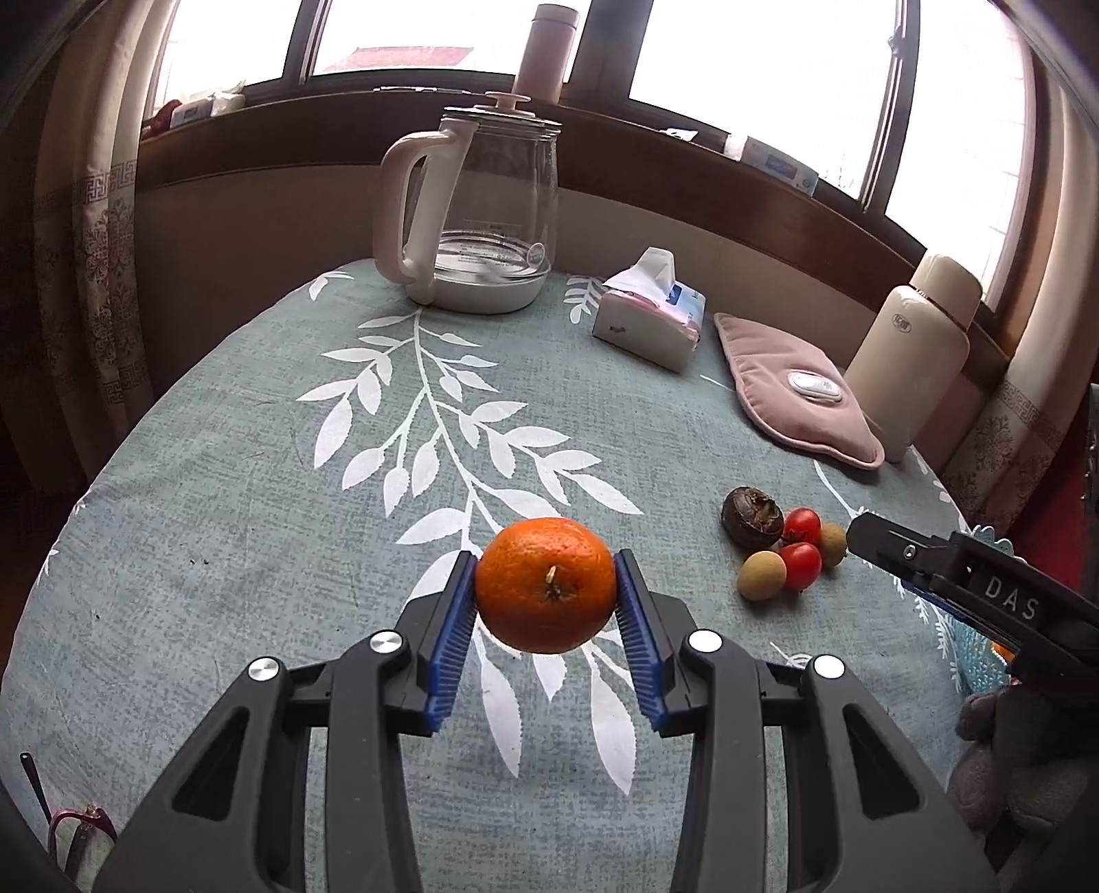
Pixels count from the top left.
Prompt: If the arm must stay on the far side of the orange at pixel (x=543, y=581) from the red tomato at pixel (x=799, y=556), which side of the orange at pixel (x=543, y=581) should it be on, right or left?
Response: Left

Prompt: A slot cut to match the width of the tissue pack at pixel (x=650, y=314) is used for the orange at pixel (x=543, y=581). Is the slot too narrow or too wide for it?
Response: Too wide

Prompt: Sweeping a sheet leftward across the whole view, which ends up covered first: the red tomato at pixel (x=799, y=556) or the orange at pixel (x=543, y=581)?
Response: The red tomato

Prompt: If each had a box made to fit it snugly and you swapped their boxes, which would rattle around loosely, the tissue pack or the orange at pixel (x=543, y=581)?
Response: The orange

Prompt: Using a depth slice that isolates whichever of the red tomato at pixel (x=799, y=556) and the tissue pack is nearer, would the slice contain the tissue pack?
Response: No

